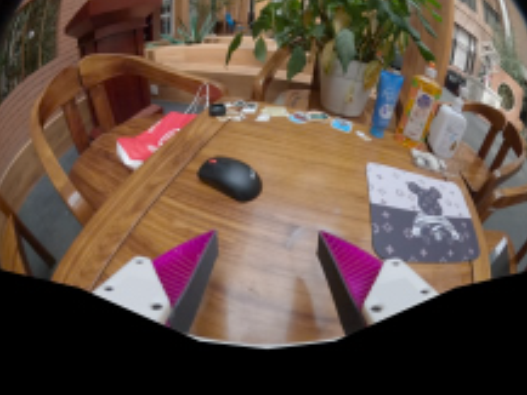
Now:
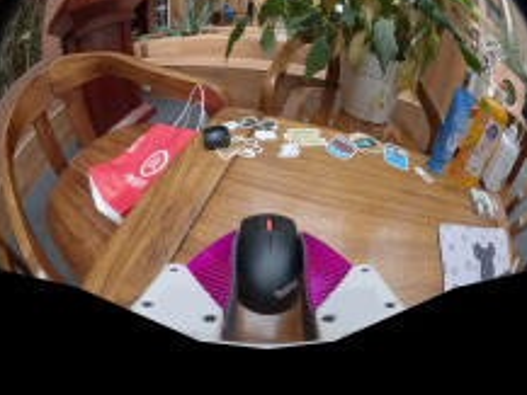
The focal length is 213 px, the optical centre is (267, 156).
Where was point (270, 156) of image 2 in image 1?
[250, 121]
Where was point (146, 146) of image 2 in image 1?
[163, 127]
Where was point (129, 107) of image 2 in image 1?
[140, 107]
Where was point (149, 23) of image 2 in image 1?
[154, 30]
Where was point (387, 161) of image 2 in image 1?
[333, 127]
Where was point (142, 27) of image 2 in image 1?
[147, 35]
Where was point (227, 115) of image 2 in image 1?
[224, 99]
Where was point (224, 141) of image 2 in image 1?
[222, 112]
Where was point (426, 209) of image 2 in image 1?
[358, 153]
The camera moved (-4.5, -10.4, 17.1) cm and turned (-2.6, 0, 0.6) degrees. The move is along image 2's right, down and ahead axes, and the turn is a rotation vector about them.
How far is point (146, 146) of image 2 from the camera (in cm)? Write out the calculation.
Match in image 1: (163, 127)
Lens distortion: too large to triangulate
Depth by eye ≈ 51.6 cm
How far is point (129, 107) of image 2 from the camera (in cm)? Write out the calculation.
Match in image 1: (140, 107)
Lens distortion: too large to triangulate
Depth by eye ≈ 127.1 cm
